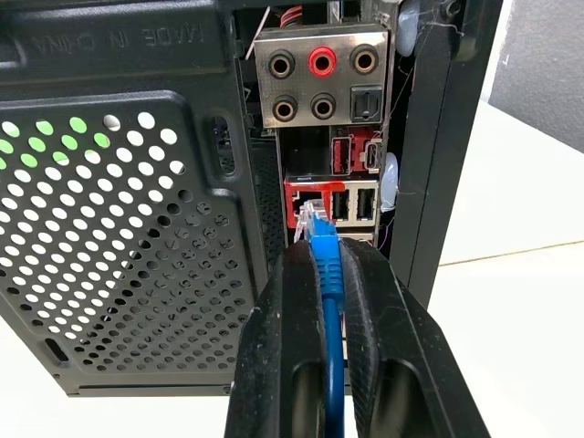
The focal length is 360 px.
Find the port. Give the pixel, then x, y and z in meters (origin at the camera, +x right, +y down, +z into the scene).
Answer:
[301, 196], at (0.005, -0.008, 0.135)

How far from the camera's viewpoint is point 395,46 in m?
0.105

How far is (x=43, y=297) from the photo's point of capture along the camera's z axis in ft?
0.522

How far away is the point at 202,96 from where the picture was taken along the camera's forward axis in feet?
0.358

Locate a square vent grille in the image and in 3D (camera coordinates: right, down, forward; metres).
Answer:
(129, 238), at (-0.062, 0.008, 0.140)

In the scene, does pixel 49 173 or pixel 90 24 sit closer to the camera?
pixel 90 24

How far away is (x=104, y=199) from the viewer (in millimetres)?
129

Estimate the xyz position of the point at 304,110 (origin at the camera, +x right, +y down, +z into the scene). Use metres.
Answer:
(0.005, -0.035, 0.115)

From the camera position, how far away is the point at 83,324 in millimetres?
170

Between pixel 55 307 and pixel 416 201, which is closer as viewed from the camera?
pixel 416 201

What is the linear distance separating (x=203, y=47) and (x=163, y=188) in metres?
0.050

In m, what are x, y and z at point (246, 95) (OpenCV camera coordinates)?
(-0.013, -0.039, 0.114)

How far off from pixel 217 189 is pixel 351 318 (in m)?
0.074

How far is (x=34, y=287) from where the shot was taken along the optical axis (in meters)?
0.156

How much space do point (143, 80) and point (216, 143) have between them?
0.094ft

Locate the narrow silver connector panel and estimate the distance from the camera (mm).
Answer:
(319, 82), 111 mm

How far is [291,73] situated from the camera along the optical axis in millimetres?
108

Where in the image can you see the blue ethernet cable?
[327,264]

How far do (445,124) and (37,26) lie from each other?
0.123 metres

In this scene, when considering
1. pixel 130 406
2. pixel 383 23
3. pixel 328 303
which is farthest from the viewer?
pixel 130 406

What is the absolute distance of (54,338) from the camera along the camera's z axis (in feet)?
0.579
